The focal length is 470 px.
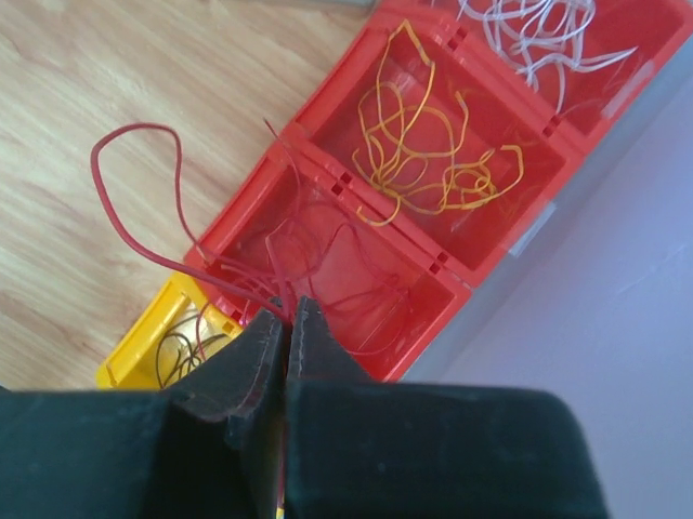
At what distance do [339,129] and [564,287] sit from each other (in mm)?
247

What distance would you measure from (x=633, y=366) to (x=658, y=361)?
0.077 ft

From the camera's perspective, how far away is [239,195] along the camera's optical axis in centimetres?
35.2

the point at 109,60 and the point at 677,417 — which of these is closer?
the point at 109,60

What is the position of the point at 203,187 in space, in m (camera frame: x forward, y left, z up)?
(0.377, 0.120, 0.060)

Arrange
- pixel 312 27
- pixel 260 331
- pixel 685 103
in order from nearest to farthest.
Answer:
pixel 260 331 → pixel 312 27 → pixel 685 103

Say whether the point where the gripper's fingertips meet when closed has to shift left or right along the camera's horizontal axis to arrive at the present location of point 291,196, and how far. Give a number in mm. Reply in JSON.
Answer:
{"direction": "left", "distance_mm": 27}

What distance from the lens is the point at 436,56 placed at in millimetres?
326

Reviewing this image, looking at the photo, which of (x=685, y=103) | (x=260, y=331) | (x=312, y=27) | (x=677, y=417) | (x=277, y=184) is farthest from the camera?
(x=677, y=417)

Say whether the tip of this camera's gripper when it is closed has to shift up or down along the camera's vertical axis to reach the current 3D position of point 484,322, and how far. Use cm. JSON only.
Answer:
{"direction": "down", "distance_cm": 4.0}

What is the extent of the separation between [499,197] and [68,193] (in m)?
0.349

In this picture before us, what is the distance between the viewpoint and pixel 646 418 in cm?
46.9

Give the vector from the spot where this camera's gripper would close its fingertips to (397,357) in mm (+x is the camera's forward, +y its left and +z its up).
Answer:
(201, -57, -55)

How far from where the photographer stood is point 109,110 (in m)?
0.356

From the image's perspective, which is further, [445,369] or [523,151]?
[445,369]

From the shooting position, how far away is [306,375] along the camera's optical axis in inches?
3.35

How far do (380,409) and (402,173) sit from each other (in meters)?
0.375

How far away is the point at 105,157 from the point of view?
14.23 inches

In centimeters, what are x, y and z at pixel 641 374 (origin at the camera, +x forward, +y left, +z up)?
(46.1, -27.6, -10.8)

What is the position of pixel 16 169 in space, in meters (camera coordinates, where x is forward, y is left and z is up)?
(0.352, 0.268, 0.074)

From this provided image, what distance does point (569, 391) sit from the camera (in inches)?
17.86

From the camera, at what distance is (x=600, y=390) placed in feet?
1.504

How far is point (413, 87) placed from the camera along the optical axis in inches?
15.05

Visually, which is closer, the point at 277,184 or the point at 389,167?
the point at 277,184

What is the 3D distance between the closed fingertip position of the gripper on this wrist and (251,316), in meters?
0.183

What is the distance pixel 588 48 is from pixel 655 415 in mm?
346

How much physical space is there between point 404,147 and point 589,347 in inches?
10.02
